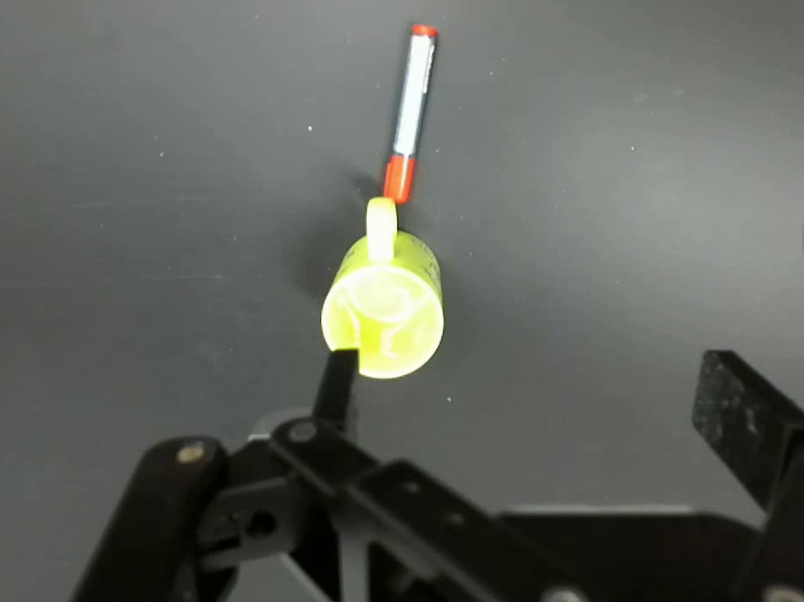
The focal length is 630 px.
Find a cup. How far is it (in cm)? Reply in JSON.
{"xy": [383, 300], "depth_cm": 44.2}
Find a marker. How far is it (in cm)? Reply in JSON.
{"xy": [422, 44], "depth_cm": 44.6}
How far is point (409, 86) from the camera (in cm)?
45.9
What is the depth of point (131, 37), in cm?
46.4
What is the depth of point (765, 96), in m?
0.470
